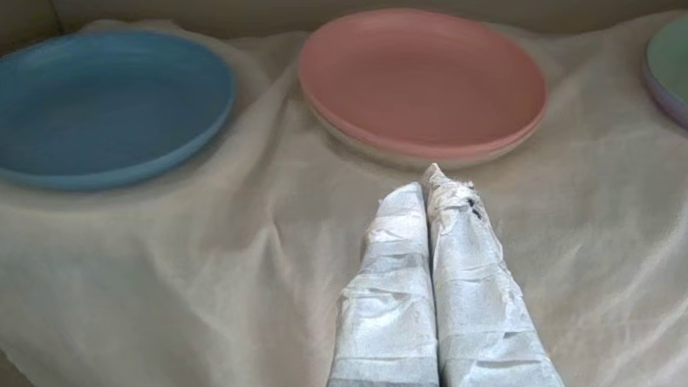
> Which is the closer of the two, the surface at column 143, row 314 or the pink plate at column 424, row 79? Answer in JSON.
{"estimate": "surface at column 143, row 314"}
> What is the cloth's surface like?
Wrinkled, with soft folds
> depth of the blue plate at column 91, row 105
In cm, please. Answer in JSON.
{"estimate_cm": 45.8}
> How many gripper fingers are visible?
Two
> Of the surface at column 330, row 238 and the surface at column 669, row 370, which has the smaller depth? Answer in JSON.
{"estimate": "surface at column 330, row 238"}
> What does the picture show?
A gripper with two tape-wrapped fingers points toward a pink plate on a beige cloth, with a blue plate to the left and a partly visible green one at the right edge.
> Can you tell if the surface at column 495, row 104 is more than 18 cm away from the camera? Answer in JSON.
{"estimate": true}
